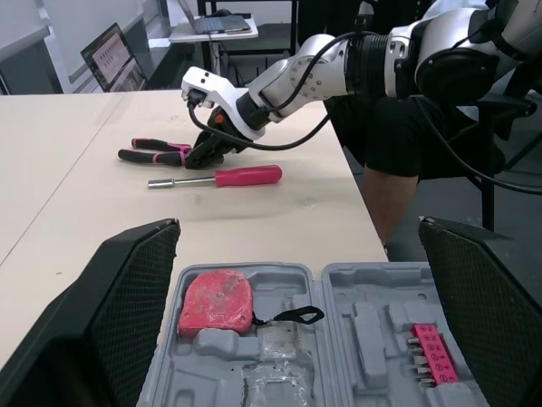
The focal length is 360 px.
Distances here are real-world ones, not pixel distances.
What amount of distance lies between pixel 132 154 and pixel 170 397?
350 mm

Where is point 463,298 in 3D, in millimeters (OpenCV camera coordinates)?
(44, 22, 81)

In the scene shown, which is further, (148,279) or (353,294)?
(353,294)

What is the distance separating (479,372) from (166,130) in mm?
582

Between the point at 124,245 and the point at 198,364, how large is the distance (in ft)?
0.724

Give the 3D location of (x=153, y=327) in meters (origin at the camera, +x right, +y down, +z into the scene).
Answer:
(-0.027, 0.029, 0.083)

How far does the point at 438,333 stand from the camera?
0.272 metres

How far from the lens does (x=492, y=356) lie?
7.1 centimetres

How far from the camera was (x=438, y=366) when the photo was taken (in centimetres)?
25.0

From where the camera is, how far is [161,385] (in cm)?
25.4

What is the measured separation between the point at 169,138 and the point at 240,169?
175 millimetres

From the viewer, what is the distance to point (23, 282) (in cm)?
34.8

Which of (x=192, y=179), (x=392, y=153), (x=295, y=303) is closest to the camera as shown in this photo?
(x=295, y=303)

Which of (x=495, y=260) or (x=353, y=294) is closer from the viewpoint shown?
(x=495, y=260)

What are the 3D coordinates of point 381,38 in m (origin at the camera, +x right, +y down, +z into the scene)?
(0.111, -0.166, 0.353)

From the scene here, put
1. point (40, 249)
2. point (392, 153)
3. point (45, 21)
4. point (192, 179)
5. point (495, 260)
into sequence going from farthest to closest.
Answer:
1. point (45, 21)
2. point (392, 153)
3. point (192, 179)
4. point (40, 249)
5. point (495, 260)

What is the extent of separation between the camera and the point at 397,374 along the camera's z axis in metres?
0.253

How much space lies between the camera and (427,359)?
10.00 inches

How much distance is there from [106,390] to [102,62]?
109.1 cm

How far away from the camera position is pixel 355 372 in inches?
10.09

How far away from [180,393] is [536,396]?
239 mm

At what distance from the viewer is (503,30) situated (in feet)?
0.948
